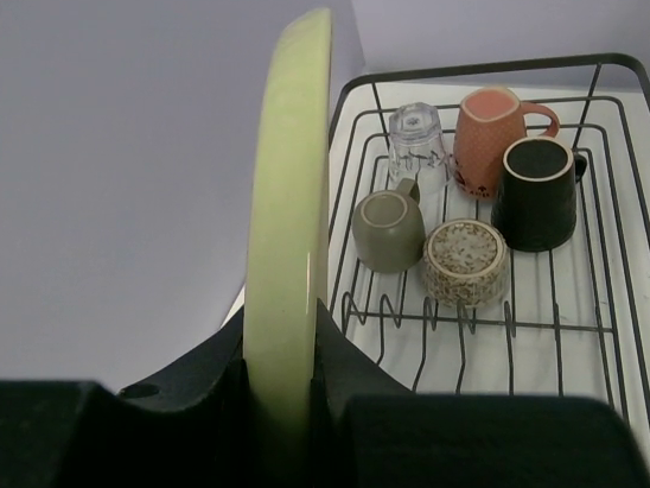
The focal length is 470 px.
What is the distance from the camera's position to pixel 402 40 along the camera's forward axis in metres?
0.624

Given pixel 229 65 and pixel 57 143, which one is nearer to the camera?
pixel 57 143

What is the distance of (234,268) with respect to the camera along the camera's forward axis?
0.476 meters

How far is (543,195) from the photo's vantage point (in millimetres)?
359

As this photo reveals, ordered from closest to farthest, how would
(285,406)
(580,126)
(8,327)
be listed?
1. (285,406)
2. (8,327)
3. (580,126)

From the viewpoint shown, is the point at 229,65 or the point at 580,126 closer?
the point at 229,65

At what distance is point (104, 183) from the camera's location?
0.311 meters

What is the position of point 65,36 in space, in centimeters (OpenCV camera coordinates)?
(-15.2, -12.2, 26.5)

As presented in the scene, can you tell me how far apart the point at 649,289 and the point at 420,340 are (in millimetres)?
191

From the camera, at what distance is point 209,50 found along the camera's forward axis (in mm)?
379

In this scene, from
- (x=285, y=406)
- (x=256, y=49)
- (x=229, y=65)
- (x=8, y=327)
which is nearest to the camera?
(x=285, y=406)

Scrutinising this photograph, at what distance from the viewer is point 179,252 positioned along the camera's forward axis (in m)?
0.395

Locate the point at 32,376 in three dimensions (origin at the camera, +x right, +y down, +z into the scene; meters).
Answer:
(-0.189, 0.086, 0.287)

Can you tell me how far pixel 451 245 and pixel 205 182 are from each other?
8.57 inches

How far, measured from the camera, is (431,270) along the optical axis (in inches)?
14.92

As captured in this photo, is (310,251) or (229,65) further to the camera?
(229,65)

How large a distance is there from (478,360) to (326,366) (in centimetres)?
32.8

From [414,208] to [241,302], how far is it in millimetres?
198

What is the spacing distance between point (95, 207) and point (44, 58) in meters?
0.095

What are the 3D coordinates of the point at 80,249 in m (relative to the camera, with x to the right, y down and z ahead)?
(-0.164, 0.004, 0.303)

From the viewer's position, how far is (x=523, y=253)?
1.408ft

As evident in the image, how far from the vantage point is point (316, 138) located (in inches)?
3.88

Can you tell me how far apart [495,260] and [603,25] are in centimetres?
33.6
